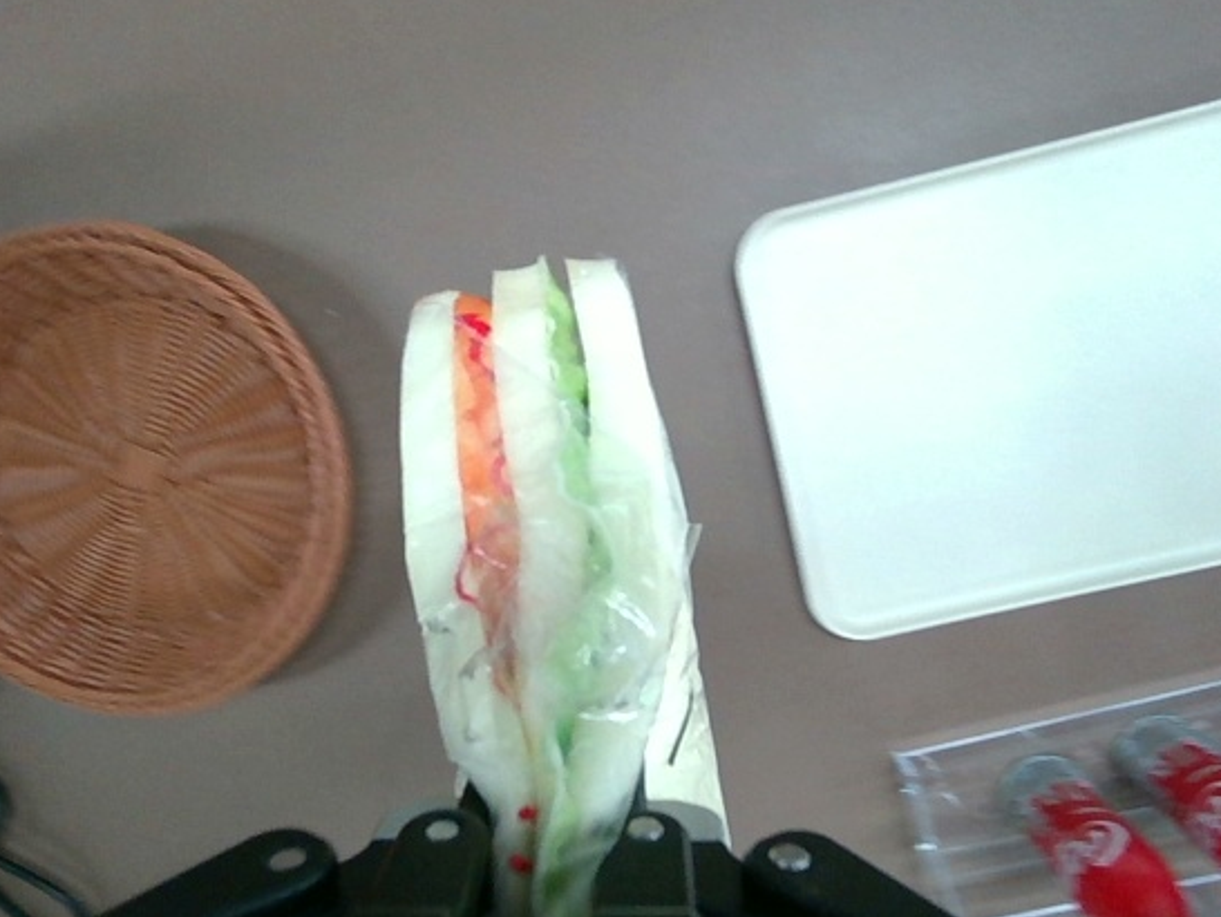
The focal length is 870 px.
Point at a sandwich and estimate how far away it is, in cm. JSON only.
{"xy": [540, 604], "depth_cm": 12.3}
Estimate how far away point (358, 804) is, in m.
0.59
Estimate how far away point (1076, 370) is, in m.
0.51
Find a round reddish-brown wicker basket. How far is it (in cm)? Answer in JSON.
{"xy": [103, 459], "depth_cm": 54.7}
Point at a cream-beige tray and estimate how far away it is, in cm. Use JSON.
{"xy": [1076, 370], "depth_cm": 51.3}
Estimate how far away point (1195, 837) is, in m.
0.48
